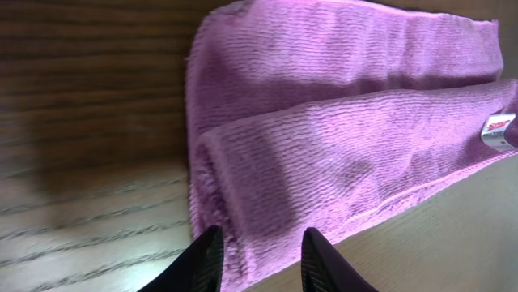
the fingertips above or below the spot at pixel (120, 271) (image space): Above.
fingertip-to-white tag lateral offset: Right: 19.7 cm.
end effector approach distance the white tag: 13.2 cm.
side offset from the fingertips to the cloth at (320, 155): Right: 3.0 cm.
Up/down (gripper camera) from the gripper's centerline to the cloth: Up.
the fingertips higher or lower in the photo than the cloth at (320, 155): Lower.
